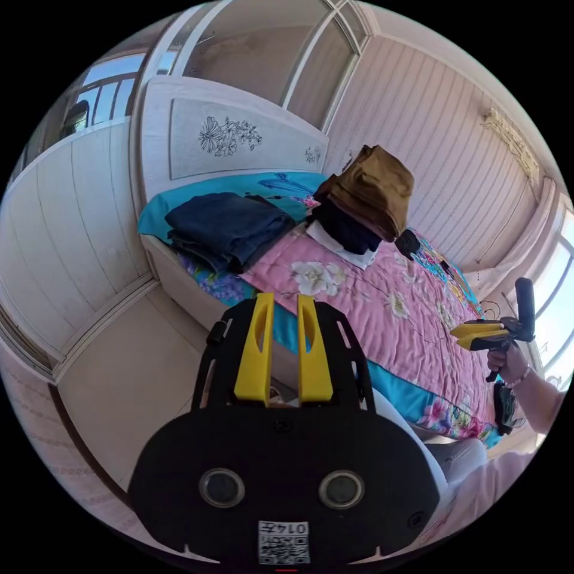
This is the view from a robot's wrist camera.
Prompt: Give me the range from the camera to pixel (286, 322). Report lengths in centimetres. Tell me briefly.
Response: Looks like 36.4 cm.

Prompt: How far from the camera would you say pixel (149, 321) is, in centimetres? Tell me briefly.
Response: Pixel (149, 321) sits about 72.5 cm away.

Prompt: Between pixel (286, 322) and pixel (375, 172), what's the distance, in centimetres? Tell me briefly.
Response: Looks like 49.7 cm.

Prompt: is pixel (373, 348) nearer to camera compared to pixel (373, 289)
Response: yes

